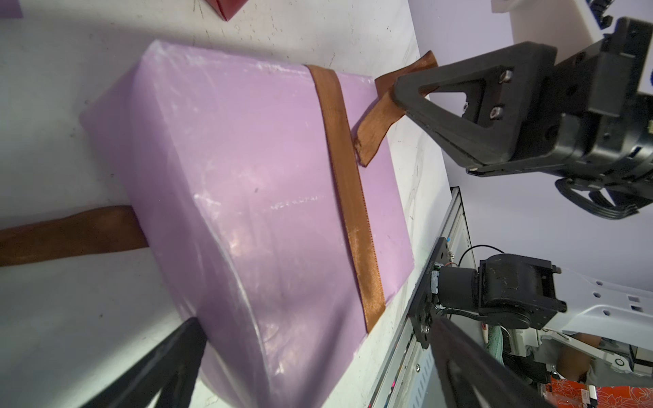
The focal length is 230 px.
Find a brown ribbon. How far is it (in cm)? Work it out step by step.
Pixel: (325, 78)
Endpoints: (322, 67), (379, 318)
Span in pixels = √((379 - 322)² + (318 - 67)²) = 257 px
Actual span ≈ 13.4 cm
Depth = focal length × actual span / span in pixels = 230 × 13.4 / 257 = 12.0 cm
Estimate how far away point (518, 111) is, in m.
0.133
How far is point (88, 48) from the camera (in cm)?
10.8
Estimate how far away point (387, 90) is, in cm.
15.9
